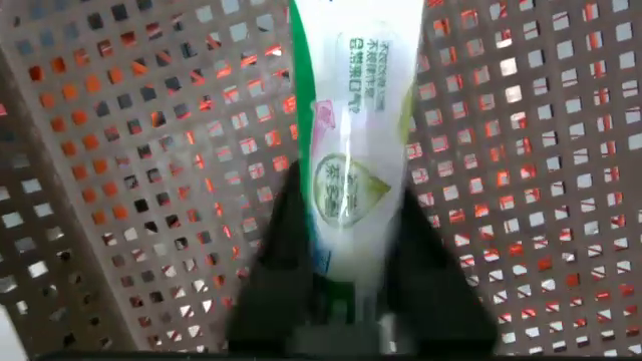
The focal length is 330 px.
What's the camera depth reading for the spot at pixel (277, 28) (cm)? A rough figure will do. Return JSON.

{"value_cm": 13}

how about the spot at pixel (23, 222), is it farther than 30 cm from the camera
Return JSON.

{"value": false}

What's the depth to the spot at pixel (18, 100) (cm)? A rough figure will do. Return JSON.

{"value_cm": 14}

does the camera sit more than 6 cm from the spot at pixel (20, 80)
Return JSON.

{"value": true}

What's the distance from my viewpoint to the spot at pixel (44, 277) (cm)? A rough figure will do. Return JSON.

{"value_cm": 14}

How far is the spot at pixel (136, 184) from where the picture was taken (cm)? A rough figure will do. Return JSON.

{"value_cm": 15}

The spot at pixel (18, 100) and the spot at pixel (136, 184): distance (cm)? A rough figure will do. Return JSON.

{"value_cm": 6}

What depth does the camera see the spot at pixel (209, 31) at (cm)? A rough figure will do. Return JSON.

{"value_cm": 13}

